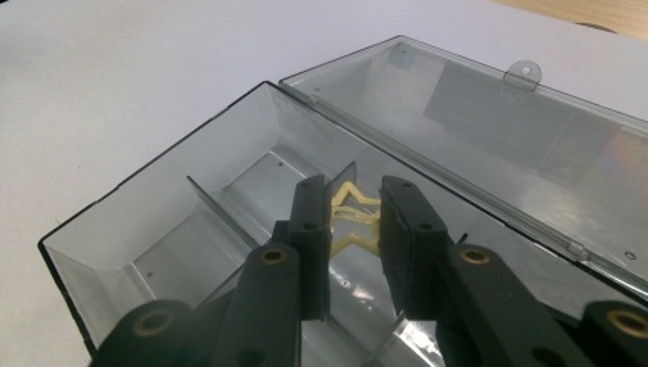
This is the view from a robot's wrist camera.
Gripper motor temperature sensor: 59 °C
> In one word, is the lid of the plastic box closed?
Open
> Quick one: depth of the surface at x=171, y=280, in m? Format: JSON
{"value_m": 0.160}
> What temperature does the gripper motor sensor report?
The gripper motor sensor reports a temperature of 59 °C.
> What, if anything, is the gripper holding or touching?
A small pale yellow plastic-like piece
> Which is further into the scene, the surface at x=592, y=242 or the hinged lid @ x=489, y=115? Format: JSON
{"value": "hinged lid @ x=489, y=115"}
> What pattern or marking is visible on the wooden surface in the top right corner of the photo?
Light wood grain
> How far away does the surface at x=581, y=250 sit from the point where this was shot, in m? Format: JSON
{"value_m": 0.104}
